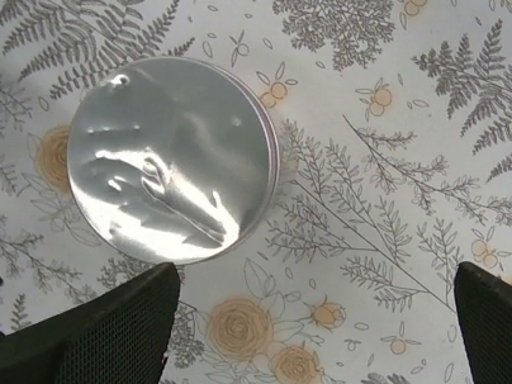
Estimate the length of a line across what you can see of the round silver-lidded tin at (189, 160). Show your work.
Actual size: about 8.5 cm
Edges: (67, 160), (279, 160)
Size in pixels = 279 - 67 = 212 px
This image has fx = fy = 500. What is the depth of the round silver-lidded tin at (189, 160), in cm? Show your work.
Distance from the camera = focal length * actual size / size in pixels = 500 * 8.5 / 212 = 20.0 cm
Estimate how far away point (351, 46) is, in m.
0.287
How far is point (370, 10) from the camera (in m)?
0.285
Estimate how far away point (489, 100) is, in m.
0.286
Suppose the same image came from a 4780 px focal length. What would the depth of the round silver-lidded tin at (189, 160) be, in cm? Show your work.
Distance from the camera = focal length * actual size / size in pixels = 4780 * 8.5 / 212 = 191.7 cm
